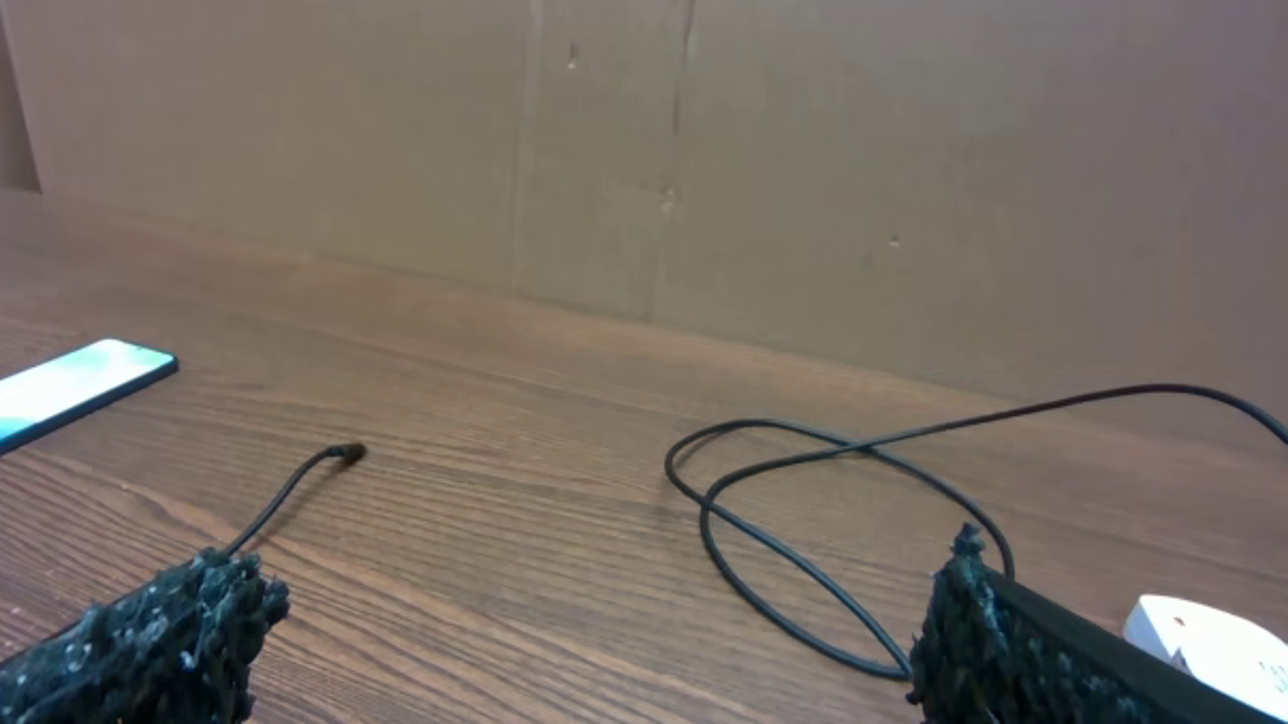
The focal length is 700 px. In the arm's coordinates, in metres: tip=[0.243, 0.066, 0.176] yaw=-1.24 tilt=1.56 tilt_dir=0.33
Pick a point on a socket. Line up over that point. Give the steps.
Socket: at (1214, 643)
Spot straight below the gripper: below the picture
Offset right in the picture ~ 0.294 m
Offset up in the picture ~ 0.153 m
Picture right, in the arm's axes = (cos(yaw), sin(yaw)) = (cos(-1.24), sin(-1.24)) = (0.325, -0.946)
Picture up, in the arm's axes = (-sin(yaw), cos(yaw)) = (0.946, 0.325)
Move = offset right * picture right + offset up * picture up = 0.294 * (0.325, -0.946) + 0.153 * (0.946, 0.325) = (0.240, -0.228) m
New position = tip + move = (0.243, 0.066) + (0.240, -0.228) = (0.483, -0.162) m
Distance to move = sqrt(0.240**2 + (-0.228)**2) = 0.331 m
Lined up to begin with (within 0.02 m)? 0.331 >= 0.02, so no
